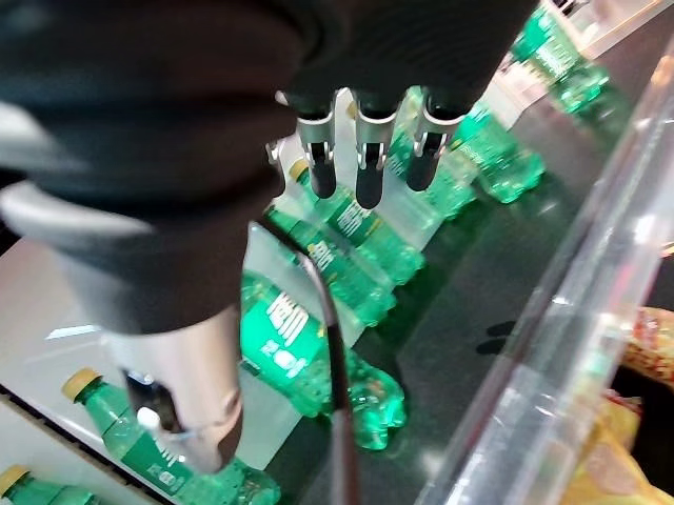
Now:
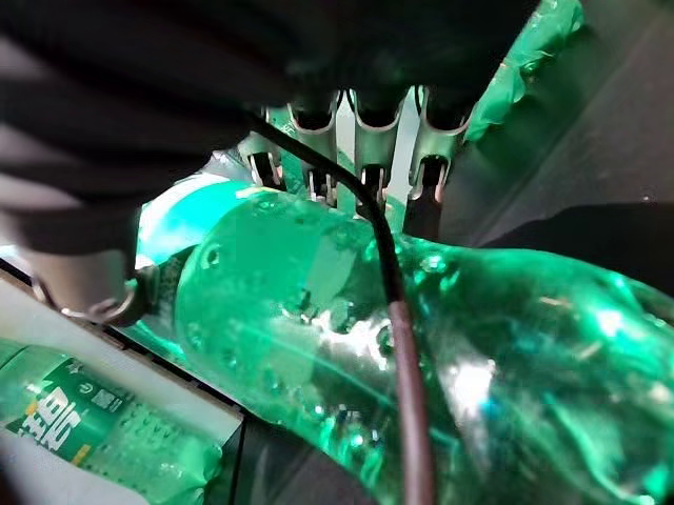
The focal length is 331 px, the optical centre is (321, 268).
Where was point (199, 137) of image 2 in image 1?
on the gripper
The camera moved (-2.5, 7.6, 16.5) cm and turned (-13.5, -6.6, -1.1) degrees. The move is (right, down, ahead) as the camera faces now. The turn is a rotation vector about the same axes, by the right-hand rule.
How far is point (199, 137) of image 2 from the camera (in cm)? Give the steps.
Same point in image 1: it moves with the camera, so can't triangulate
Depth by eye ≈ 6.0 cm
